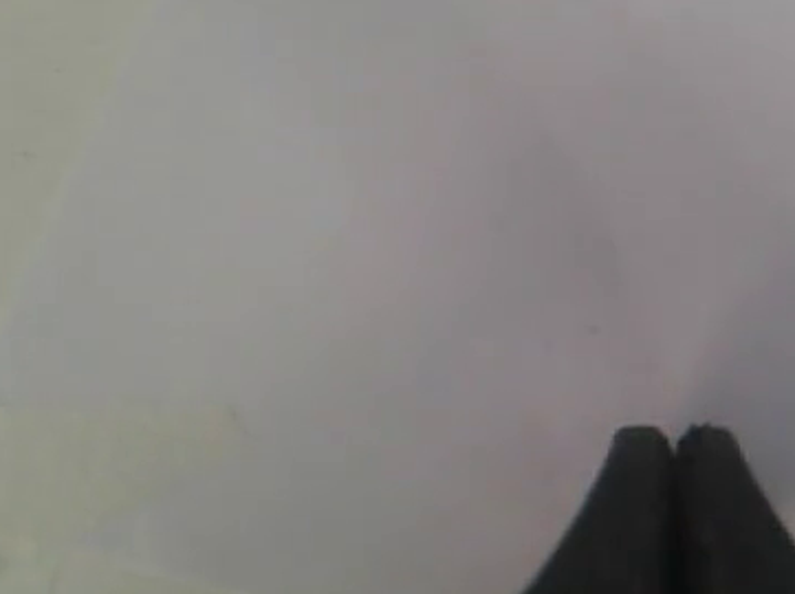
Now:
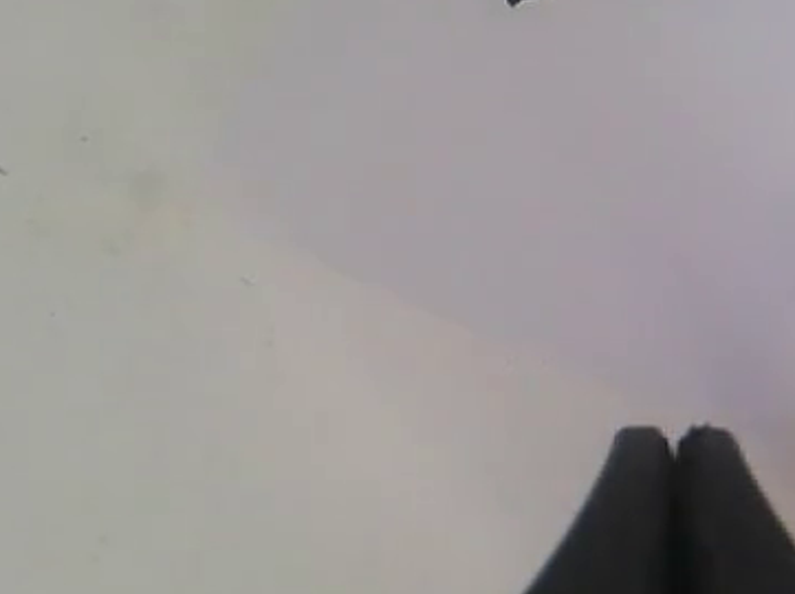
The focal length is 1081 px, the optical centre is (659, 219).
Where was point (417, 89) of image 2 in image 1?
[592, 67]
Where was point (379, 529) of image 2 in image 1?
out of view
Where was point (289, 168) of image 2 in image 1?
[291, 319]
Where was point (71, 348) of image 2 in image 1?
out of view
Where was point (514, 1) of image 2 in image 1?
out of view
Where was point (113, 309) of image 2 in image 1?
out of view
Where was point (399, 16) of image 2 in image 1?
out of view
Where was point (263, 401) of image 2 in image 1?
out of view
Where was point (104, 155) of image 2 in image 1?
out of view
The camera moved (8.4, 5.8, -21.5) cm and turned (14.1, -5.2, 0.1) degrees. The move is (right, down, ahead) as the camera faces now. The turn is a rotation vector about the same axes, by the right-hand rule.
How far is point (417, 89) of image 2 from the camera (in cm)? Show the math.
Same point in image 1: (592, 67)
Lens distortion: small
With the camera's turn undone = (592, 67) rotated by (-14.1, 5.2, -0.1) degrees = (691, 335)
Parallax in x = 691 - 417 = 274 px
Pixels from centre = 691 - 659 = 32 px
Depth = (focal length · move right - pixels from centre · move ahead) / parallax = (1081 · 8.4 - 32 · (-21.5)) / 274 = (9080.4 - (-688)) / 274 = 9768.4 / 274 = 35.7 cm
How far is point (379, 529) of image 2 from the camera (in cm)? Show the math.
Same point in image 1: out of view, so can't triangulate
Depth by eye ≈ 30.7 cm
